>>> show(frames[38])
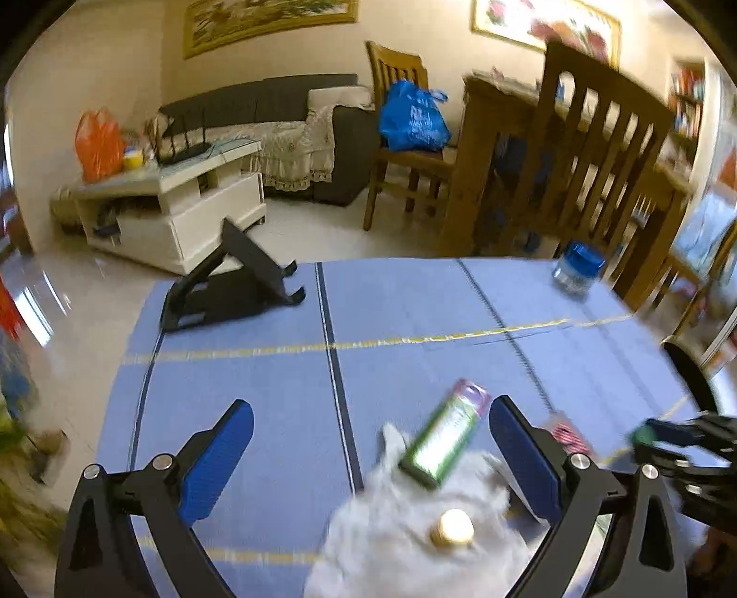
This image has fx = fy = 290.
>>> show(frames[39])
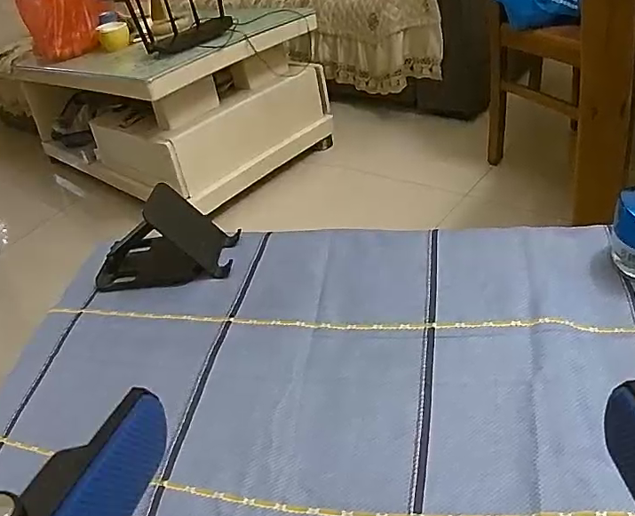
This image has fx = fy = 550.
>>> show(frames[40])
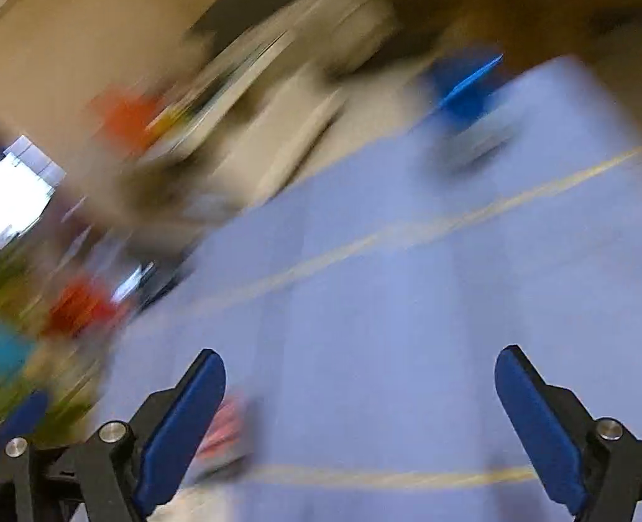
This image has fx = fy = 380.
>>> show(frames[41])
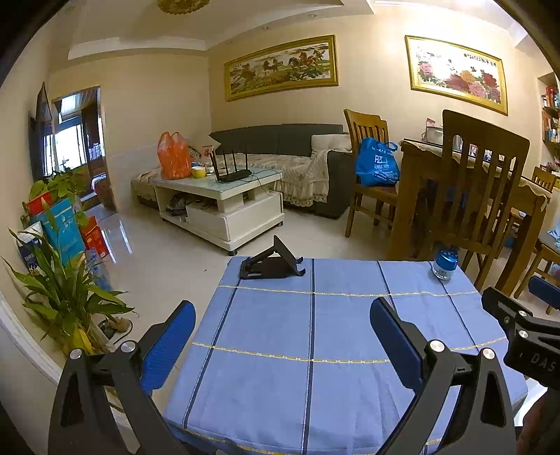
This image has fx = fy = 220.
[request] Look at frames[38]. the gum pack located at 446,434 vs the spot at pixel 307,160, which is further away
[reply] The spot at pixel 307,160.
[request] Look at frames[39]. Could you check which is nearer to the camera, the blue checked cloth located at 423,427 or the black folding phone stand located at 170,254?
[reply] The blue checked cloth.
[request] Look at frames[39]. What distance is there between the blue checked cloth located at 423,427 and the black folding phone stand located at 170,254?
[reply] 0.315 meters.
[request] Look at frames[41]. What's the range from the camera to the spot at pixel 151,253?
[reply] 1.480 meters.
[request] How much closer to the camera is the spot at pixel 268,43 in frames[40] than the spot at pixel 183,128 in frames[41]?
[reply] 1.443 meters.
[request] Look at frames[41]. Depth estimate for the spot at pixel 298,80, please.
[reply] 2.190 meters.
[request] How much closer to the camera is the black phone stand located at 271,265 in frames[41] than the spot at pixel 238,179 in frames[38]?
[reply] 0.669 meters.
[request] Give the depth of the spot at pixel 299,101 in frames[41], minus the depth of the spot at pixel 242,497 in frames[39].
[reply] 2.014 meters.
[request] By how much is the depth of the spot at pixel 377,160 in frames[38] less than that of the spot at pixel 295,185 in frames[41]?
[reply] 0.696 meters.
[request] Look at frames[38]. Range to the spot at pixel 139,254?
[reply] 1.028 meters.
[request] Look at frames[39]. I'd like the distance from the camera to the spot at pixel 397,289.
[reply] 0.442 meters.
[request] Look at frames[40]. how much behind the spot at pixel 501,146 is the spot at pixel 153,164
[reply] 1.138 meters.
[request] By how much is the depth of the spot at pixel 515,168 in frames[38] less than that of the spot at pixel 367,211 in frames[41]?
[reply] 0.581 meters.
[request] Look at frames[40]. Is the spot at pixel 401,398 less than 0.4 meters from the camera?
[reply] Yes.
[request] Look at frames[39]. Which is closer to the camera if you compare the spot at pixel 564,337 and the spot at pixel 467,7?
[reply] The spot at pixel 564,337.
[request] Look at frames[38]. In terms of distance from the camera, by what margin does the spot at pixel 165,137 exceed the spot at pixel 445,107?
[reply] 0.387 meters.
